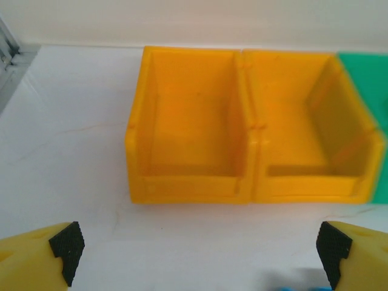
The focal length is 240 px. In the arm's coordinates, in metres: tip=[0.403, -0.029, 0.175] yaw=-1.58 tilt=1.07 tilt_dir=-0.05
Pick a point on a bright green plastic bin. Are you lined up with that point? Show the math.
Bright green plastic bin: pixel (367, 79)
Going straight down, the gripper lands at: (185, 281)
Error right in the image: about 0.237 m
Error up in the image: about 0.230 m
Image right, in the arm's axes = (cos(yaw), sin(yaw)) = (cos(-1.58), sin(-1.58)) = (-0.009, -1.000)
Image up, in the arm's axes = (-sin(yaw), cos(yaw)) = (1.000, -0.009)
Move = error right * image right + error up * image up = 0.237 * (-0.009, -1.000) + 0.230 * (1.000, -0.009) = (0.228, -0.239) m
New position = tip + move = (0.403, -0.029) + (0.228, -0.239) = (0.631, -0.268) m
Length of the move = sqrt(0.228^2 + (-0.239)^2) = 0.330 m
Lined up (within 0.02 m)? 0.330 >= 0.02, so no
